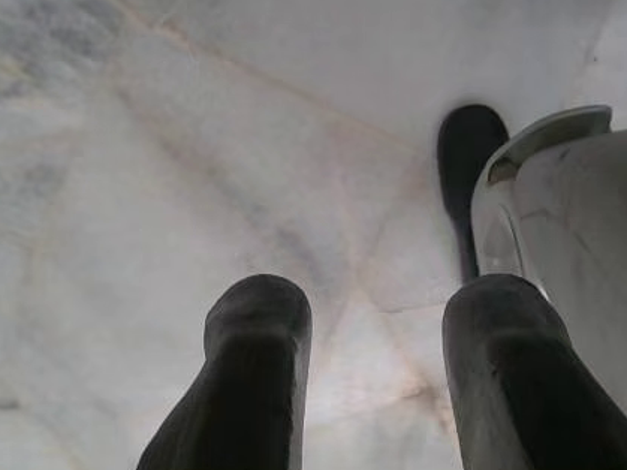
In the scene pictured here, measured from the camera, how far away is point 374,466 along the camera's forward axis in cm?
62.5

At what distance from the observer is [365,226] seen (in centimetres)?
57.6

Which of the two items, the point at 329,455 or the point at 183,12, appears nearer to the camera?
the point at 183,12

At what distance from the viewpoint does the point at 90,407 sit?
2.096 feet

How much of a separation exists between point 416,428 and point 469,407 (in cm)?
56.6

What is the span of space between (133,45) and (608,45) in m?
0.418

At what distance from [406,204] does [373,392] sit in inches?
7.65

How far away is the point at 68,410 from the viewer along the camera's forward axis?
642mm

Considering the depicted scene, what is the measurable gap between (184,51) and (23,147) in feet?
0.596

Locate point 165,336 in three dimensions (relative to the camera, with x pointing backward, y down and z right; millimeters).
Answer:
(-615, 102, -149)

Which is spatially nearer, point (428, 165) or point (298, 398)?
point (298, 398)

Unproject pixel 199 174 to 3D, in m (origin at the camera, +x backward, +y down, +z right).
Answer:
(-0.580, -0.056, -0.106)

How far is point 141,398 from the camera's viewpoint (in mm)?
632

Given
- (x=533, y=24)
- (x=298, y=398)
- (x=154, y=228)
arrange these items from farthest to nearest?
(x=154, y=228) > (x=533, y=24) > (x=298, y=398)

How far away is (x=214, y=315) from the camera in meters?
0.090

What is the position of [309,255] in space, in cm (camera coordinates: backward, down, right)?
(-58.6, 2.0, -0.4)

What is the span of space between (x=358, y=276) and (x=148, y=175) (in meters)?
0.220

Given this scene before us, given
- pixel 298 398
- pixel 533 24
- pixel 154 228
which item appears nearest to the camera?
pixel 298 398

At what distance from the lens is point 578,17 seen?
52.5 centimetres

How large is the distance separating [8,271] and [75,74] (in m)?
0.209

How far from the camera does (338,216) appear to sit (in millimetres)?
576

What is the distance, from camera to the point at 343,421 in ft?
2.023

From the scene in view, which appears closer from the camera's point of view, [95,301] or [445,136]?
[445,136]
